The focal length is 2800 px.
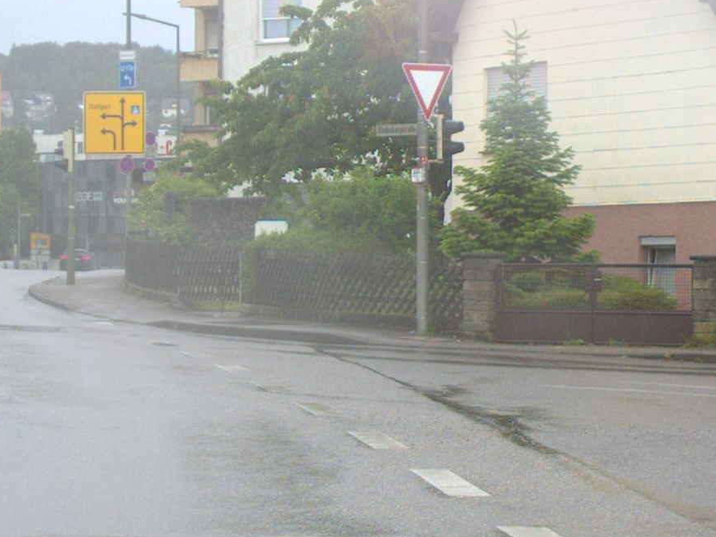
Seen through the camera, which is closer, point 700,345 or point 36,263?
point 700,345

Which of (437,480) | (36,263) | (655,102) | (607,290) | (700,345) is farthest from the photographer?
(36,263)

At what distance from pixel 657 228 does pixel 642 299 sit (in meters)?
3.39

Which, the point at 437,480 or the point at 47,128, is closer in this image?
the point at 437,480

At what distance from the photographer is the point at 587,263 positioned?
121ft

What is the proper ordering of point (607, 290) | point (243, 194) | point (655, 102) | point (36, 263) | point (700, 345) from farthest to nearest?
point (36, 263), point (243, 194), point (655, 102), point (607, 290), point (700, 345)

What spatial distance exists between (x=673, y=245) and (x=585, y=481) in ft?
76.2

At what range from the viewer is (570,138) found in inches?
1466

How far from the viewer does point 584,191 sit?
37062 mm

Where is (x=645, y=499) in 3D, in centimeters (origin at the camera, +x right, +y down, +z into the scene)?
(161, 128, 1570)

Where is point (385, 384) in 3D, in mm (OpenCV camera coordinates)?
(240, 1040, 25300)

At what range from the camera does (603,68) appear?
40.8 metres

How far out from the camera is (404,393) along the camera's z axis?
24.2 m

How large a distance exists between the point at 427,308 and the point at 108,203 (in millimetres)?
30496

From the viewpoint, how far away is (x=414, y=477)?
54.3ft

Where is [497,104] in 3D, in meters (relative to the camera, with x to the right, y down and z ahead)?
(2.15, -2.52, 43.22)

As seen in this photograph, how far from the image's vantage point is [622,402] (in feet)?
76.1

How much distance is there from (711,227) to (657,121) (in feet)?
6.57

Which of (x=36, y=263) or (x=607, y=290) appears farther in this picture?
(x=36, y=263)

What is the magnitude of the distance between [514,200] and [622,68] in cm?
426

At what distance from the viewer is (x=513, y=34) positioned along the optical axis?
141 feet

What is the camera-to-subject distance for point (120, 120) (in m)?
67.1

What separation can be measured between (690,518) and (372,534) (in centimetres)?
206
